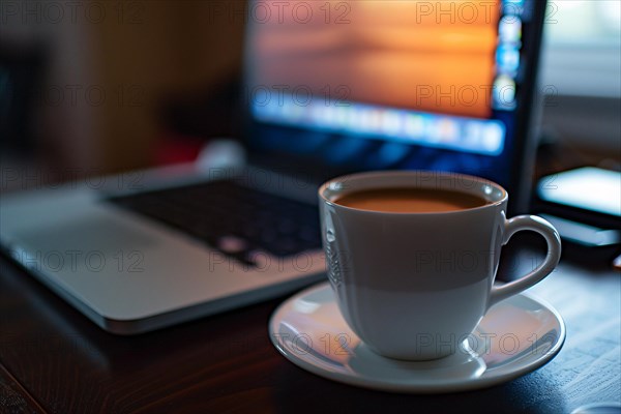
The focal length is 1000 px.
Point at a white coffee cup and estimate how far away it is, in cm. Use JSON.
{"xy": [420, 262], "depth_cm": 47.3}
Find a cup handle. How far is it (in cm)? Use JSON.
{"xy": [541, 268], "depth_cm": 49.5}
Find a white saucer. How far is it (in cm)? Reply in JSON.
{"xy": [464, 370], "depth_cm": 48.3}
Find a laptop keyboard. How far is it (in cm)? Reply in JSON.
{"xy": [232, 217], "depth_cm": 73.1}
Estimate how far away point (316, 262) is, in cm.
61.9
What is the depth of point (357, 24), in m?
0.78
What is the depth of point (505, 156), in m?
0.66
